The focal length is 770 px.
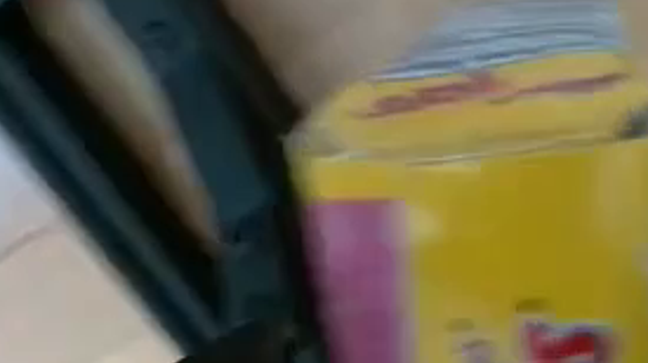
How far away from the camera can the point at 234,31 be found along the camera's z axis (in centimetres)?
21.0

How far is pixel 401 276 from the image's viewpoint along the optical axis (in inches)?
3.46

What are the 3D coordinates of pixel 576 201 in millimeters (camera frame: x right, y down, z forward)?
(27, 2, 78)

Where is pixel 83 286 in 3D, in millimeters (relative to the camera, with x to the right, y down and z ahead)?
(-80, 36, 266)

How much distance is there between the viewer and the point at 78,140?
0.225 meters

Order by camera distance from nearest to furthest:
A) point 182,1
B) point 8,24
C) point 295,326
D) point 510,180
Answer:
point 510,180 < point 295,326 < point 182,1 < point 8,24

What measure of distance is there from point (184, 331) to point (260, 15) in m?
0.098

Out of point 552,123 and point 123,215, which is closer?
point 552,123

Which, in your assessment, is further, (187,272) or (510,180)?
(187,272)

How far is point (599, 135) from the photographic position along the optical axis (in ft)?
0.254

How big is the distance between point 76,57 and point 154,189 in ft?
0.143

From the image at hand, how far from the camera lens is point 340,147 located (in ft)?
0.294

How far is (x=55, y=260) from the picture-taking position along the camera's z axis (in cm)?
26.5

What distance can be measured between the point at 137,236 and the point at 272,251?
64 mm

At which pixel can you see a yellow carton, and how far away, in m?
(496,345), 0.086 m

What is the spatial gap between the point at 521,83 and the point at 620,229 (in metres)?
0.023

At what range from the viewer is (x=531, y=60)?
0.327 feet

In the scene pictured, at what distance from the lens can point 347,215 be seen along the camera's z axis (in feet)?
0.291
